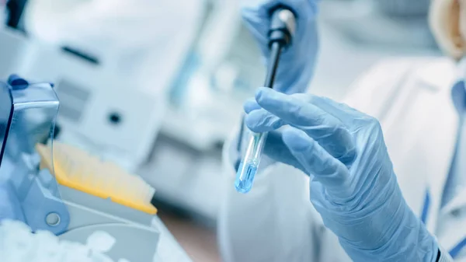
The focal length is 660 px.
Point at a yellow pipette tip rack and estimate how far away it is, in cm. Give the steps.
Position in the image: (97, 176)
Opposite edges: (36, 147), (156, 209)
Size in pixels = √((156 − 36)² + (209 − 147)²) = 135 px
True size ≈ 10.9 cm
Depth = focal length × true size / size in pixels = 660 × 10.9 / 135 = 53.3 cm
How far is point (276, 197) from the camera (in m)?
0.729
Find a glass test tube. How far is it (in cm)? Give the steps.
Position in the image: (250, 162)
Opposite edges: (240, 192), (261, 133)
Size in pixels = √((261 − 240)² + (192 − 133)²) = 63 px
True size ≈ 4.8 cm
Depth = focal length × true size / size in pixels = 660 × 4.8 / 63 = 50.3 cm
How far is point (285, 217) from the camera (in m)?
0.727
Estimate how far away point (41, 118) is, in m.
0.525
